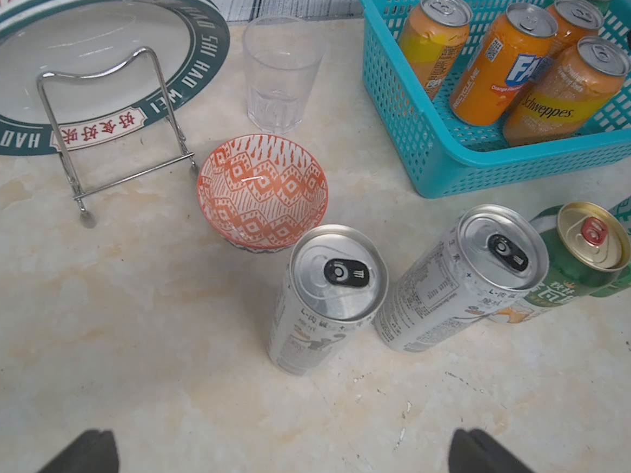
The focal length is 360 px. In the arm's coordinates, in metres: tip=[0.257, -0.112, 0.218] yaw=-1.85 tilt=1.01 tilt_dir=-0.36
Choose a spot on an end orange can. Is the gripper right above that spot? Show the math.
End orange can: pixel (517, 40)
Where the gripper would land: (240, 454)
Offset right in the picture ≈ 0.255 m
Offset up in the picture ≈ 0.332 m
Picture right, in the arm's axes = (cos(yaw), sin(yaw)) = (cos(-1.85), sin(-1.85)) = (-0.276, -0.961)
Picture up, in the arm's axes = (-sin(yaw), cos(yaw)) = (0.961, -0.276)
Move = offset right · picture right + offset up · picture up = 0.255 · (-0.276, -0.961) + 0.332 · (0.961, -0.276) = (0.249, -0.337) m
New position = tip + move = (0.257, -0.112) + (0.249, -0.337) = (0.506, -0.449) m
Distance to move = √(0.249² + (-0.337)²) = 0.419 m
Lined up (within 0.02 m)? 0.419 ≥ 0.02, so no
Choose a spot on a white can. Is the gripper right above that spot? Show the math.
White can: pixel (485, 265)
Where the gripper would land: (240, 454)
Offset right in the picture ≈ 0.129 m
Offset up in the picture ≈ 0.085 m
Picture right, in the arm's axes = (cos(yaw), sin(yaw)) = (cos(-1.85), sin(-1.85)) = (-0.276, -0.961)
Picture up, in the arm's axes = (-sin(yaw), cos(yaw)) = (0.961, -0.276)
Move = offset right · picture right + offset up · picture up = 0.129 · (-0.276, -0.961) + 0.085 · (0.961, -0.276) = (0.046, -0.147) m
New position = tip + move = (0.257, -0.112) + (0.046, -0.147) = (0.303, -0.259) m
Distance to move = √(0.046² + (-0.147)²) = 0.154 m
Lined up (within 0.02 m)? 0.154 ≥ 0.02, so no
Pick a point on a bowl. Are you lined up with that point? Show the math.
Bowl: pixel (261, 179)
Where the gripper would land: (240, 454)
Offset right in the picture ≈ 0.012 m
Offset up in the picture ≈ 0.224 m
Picture right, in the arm's axes = (cos(yaw), sin(yaw)) = (cos(-1.85), sin(-1.85)) = (-0.276, -0.961)
Picture up, in the arm's axes = (-sin(yaw), cos(yaw)) = (0.961, -0.276)
Move = offset right · picture right + offset up · picture up = 0.012 · (-0.276, -0.961) + 0.224 · (0.961, -0.276) = (0.212, -0.073) m
New position = tip + move = (0.257, -0.112) + (0.212, -0.073) = (0.469, -0.185) m
Distance to move = √(0.212² + (-0.073)²) = 0.224 m
Lined up (within 0.02 m)? 0.224 ≥ 0.02, so no
